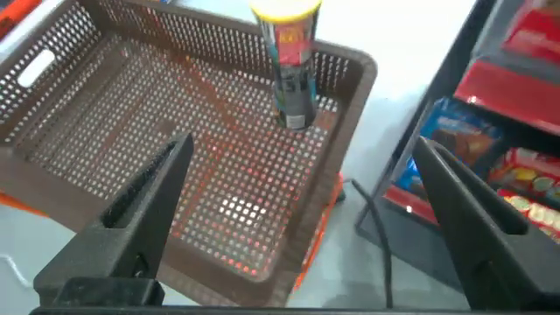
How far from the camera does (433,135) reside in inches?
28.47

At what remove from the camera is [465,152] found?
0.704 metres

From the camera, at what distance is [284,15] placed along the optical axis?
8.73 inches

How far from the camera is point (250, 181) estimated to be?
0.422 m

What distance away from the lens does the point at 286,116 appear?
407mm

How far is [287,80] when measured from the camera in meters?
0.322

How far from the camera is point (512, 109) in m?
0.316

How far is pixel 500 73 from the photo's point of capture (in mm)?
305

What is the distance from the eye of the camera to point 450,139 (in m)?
0.708
